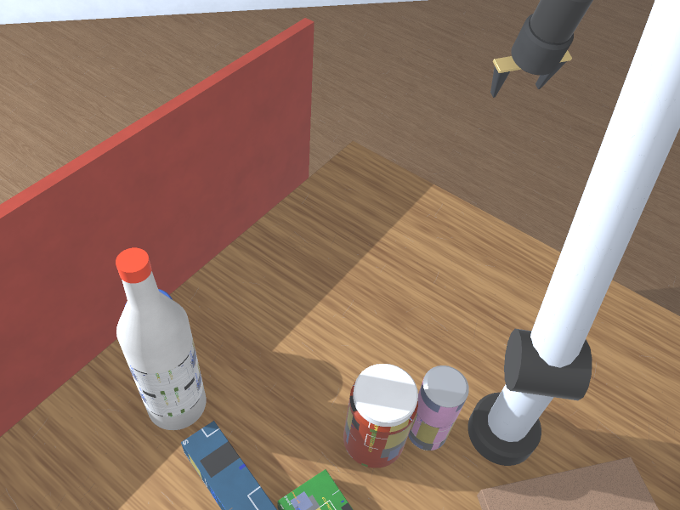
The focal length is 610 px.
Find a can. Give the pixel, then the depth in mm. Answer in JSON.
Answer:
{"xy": [438, 406], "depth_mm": 693}

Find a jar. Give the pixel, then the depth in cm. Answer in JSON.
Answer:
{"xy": [380, 415], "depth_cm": 67.2}

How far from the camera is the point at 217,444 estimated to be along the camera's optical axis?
739mm

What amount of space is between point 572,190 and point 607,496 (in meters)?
1.684

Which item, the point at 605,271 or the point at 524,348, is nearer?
the point at 605,271

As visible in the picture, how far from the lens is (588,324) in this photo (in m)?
0.605

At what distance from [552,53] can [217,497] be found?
2.448 ft

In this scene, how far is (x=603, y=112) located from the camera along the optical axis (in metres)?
2.571

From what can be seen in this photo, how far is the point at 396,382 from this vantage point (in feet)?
2.292

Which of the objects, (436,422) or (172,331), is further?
(436,422)

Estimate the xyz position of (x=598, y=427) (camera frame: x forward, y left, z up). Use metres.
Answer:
(0.826, -0.349, -0.233)

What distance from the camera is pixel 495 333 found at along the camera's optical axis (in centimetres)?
91.1

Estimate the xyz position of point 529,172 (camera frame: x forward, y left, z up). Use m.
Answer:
(2.302, -0.711, 0.312)

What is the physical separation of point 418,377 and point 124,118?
6.205 feet

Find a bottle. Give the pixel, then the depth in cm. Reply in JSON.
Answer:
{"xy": [158, 347], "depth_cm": 63.9}

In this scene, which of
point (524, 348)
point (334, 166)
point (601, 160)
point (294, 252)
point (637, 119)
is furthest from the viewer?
point (334, 166)

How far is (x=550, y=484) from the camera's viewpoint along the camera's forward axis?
2.459ft

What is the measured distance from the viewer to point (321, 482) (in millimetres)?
727

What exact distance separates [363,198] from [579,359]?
1.726 ft

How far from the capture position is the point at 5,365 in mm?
870
